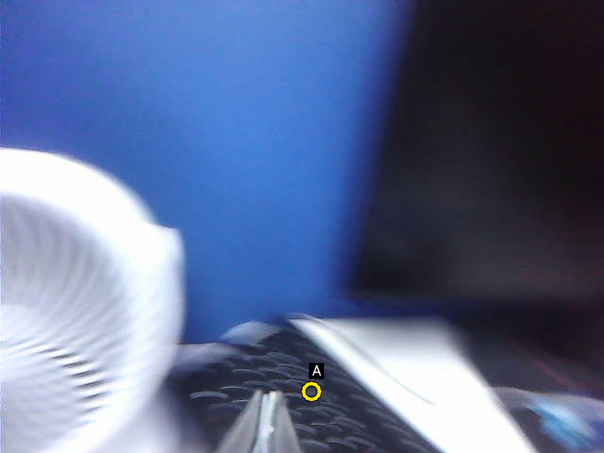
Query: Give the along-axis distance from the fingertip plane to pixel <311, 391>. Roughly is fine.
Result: approximately 210 mm
